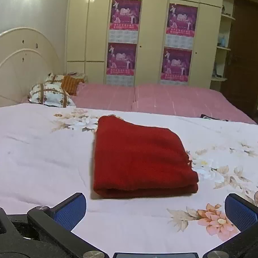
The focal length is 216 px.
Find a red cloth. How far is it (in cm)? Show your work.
Location: (139, 159)
Opposite edges: (92, 156), (188, 156)
Size in the image = 188 - 92 = 96 px
Real size ≈ 21.3 cm
Depth = focal length × real size / size in the image = 216 × 21.3 / 96 = 47.9 cm
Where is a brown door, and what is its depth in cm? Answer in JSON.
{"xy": [249, 56], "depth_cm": 323.1}
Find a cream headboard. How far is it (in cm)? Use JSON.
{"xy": [5, 76], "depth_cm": 126.2}
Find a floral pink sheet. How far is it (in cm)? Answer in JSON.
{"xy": [14, 146], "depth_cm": 51.2}
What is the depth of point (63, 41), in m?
2.397
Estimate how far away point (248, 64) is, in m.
3.305
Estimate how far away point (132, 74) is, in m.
2.818
